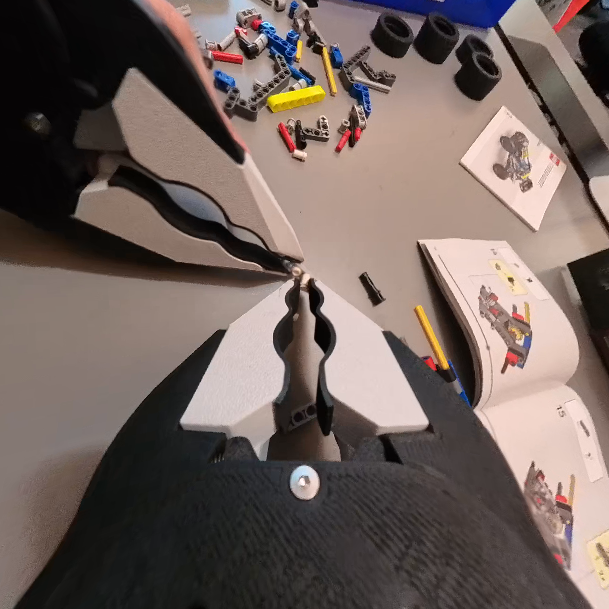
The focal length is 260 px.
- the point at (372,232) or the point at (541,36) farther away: the point at (541,36)
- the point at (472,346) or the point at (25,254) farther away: the point at (472,346)
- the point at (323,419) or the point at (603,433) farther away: the point at (603,433)
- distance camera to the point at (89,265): 134 mm
